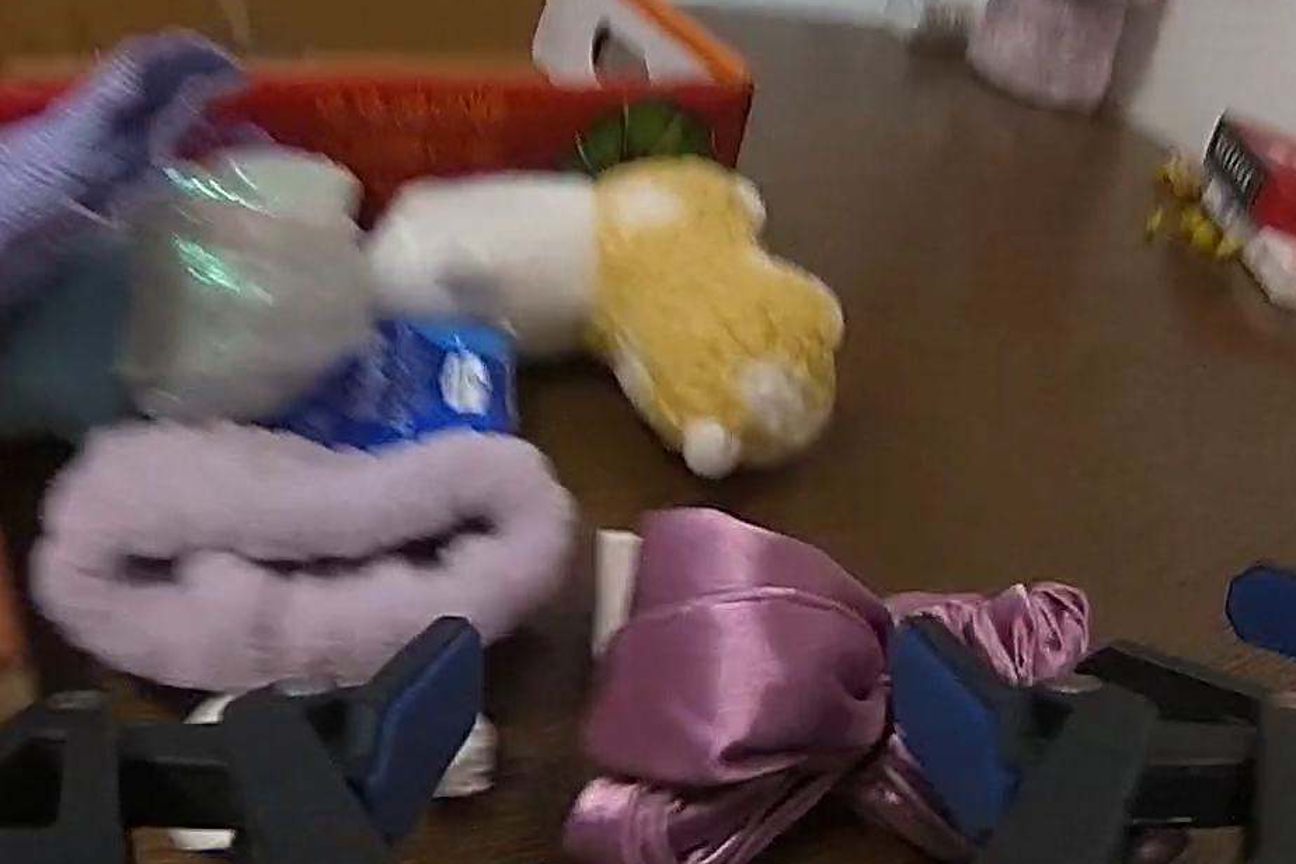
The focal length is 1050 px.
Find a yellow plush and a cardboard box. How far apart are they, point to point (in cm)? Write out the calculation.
Yellow plush: at (723, 340), depth ≈ 25.9 cm
Cardboard box: at (403, 87), depth ≈ 29.6 cm
Offset in the image plane ≈ 12.1 cm
Depth offset = 29.6 − 25.9 = 3.7 cm
Total distance = √(offset in the image plane² + depth offset²) = √(12.1² + 3.7²) = 12.7 cm
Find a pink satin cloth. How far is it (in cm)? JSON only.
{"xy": [738, 702], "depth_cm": 15.3}
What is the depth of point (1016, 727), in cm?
10.1
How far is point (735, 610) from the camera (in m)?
0.160
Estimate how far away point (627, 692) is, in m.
0.161
